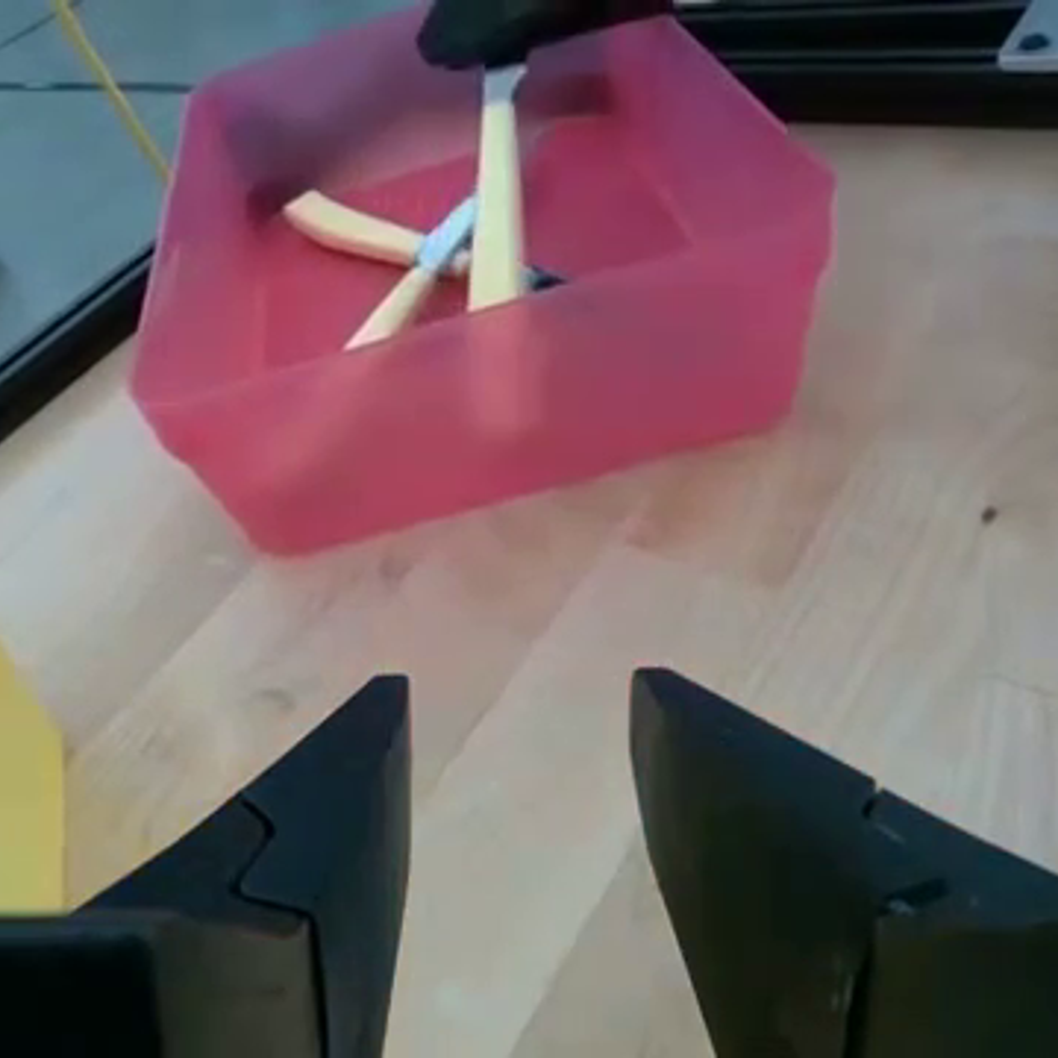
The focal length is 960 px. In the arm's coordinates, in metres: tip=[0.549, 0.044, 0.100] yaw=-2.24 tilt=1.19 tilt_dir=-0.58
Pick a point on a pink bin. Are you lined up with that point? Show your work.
Pink bin: at (474, 415)
Where the gripper would land, going straight down: (594, 1030)
Error right in the picture: about -0.009 m
Error up in the picture: about 0.140 m
Picture right, in the arm's axes = (cos(yaw), sin(yaw)) = (cos(-2.24), sin(-2.24)) = (-0.620, -0.784)
Picture up, in the arm's axes = (-sin(yaw), cos(yaw)) = (0.784, -0.620)
Move = error right * picture right + error up * picture up = -0.009 * (-0.620, -0.784) + 0.140 * (0.784, -0.620) = (0.115, -0.080) m
New position = tip + move = (0.549, 0.044) + (0.115, -0.080) = (0.664, -0.036) m
Length of the move = sqrt(0.115^2 + (-0.080)^2) = 0.140 m
Lined up (within 0.02 m)? 0.140 >= 0.02, so no
